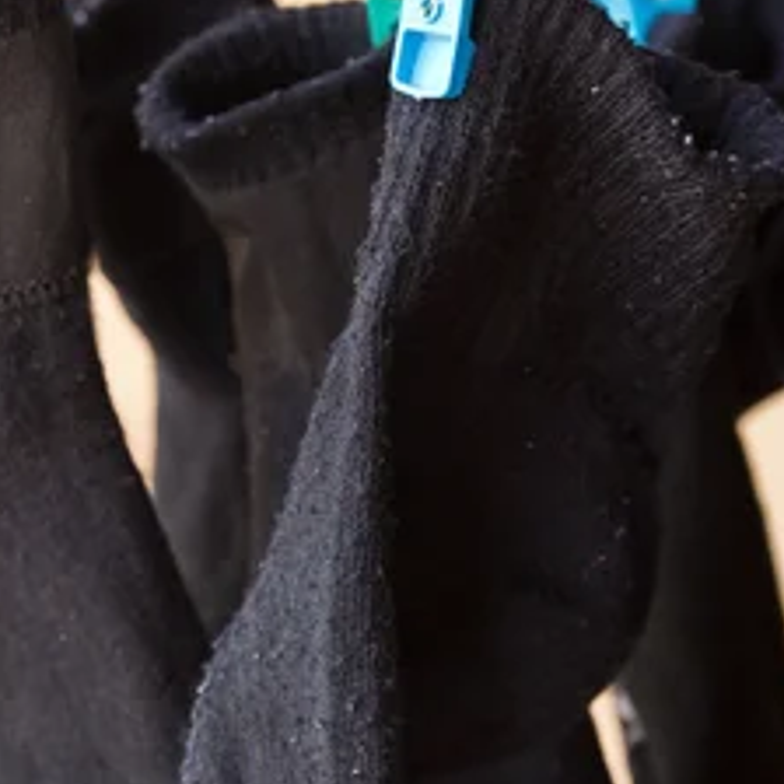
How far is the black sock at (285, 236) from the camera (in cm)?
51.8
